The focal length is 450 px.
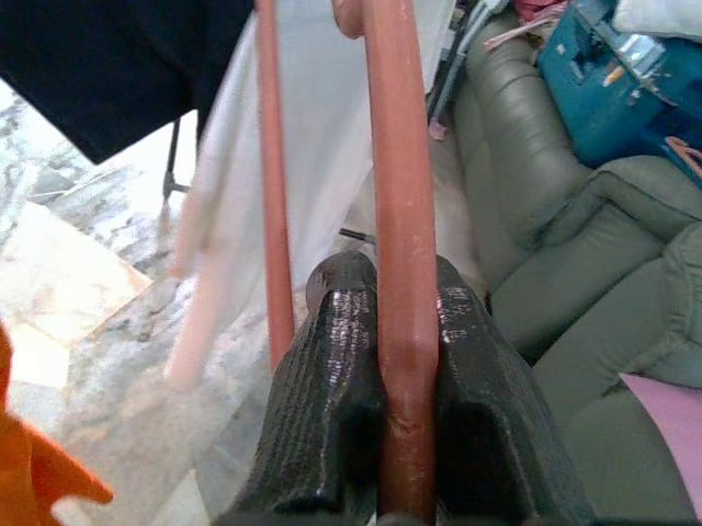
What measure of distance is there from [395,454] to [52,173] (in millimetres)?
1209

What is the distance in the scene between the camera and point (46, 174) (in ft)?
3.340

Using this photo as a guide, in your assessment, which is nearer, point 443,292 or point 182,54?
point 443,292

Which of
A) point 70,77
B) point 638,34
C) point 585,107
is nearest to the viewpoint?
point 70,77

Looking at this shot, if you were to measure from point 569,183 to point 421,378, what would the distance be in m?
0.966

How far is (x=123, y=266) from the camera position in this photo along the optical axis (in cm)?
93.2

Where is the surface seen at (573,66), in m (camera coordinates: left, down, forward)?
(-0.541, -0.470, 1.078)

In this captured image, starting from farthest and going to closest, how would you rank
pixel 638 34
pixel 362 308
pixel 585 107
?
1. pixel 585 107
2. pixel 638 34
3. pixel 362 308

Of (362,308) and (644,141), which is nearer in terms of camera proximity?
(362,308)

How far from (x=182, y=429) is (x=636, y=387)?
70.5 cm

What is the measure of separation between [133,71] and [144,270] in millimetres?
614

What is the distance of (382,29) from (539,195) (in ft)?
3.210

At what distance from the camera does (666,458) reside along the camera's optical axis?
20.64 inches

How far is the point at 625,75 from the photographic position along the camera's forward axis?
34.25 inches

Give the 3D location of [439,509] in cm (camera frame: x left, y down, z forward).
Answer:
(-1.3, 3.5, 6.3)

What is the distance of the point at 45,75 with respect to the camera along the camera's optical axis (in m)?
0.371

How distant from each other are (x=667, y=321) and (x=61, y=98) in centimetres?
78.0

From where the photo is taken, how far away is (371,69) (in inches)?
2.84

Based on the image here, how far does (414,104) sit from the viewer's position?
2.73 inches

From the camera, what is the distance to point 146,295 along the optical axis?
2.981 ft

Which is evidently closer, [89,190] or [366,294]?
[366,294]

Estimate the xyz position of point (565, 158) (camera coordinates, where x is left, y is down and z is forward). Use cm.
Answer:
(-46.4, -21.8, 95.9)

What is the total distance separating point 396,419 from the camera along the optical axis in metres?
0.061
